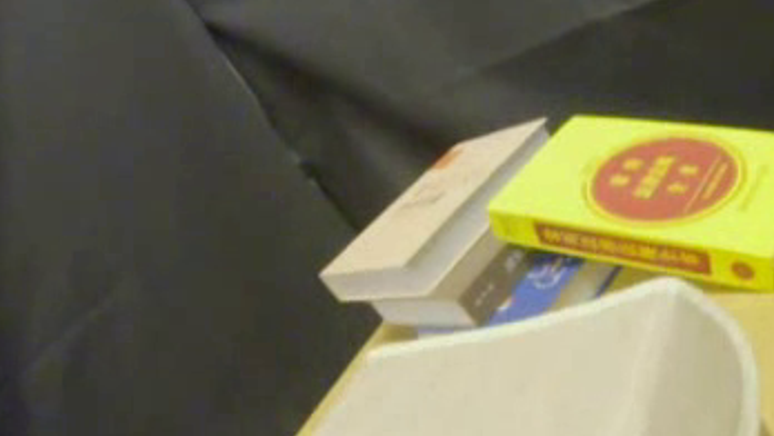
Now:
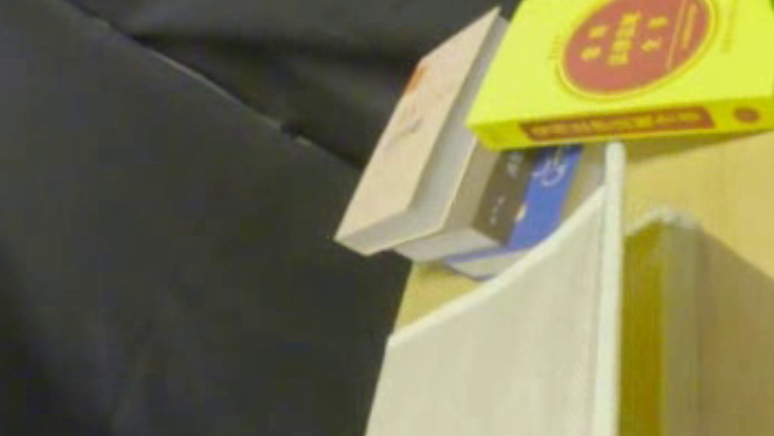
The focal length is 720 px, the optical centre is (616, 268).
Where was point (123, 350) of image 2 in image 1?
[64, 308]
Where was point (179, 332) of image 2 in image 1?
[122, 314]
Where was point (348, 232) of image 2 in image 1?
[334, 271]
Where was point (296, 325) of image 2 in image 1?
[238, 347]
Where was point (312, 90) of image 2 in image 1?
[342, 139]
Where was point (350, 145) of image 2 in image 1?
[355, 202]
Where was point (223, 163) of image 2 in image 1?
[232, 176]
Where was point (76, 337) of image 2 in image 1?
[28, 277]
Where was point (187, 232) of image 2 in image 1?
[172, 225]
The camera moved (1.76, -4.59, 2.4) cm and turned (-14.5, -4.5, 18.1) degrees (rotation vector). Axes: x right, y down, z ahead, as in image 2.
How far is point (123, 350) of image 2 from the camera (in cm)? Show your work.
Match in image 1: (64, 308)
Lens distortion: too large to triangulate
Depth by eye ≈ 84.9 cm
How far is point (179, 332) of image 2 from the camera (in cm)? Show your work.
Match in image 1: (122, 314)
Lens distortion: too large to triangulate
Depth by eye ≈ 90.5 cm
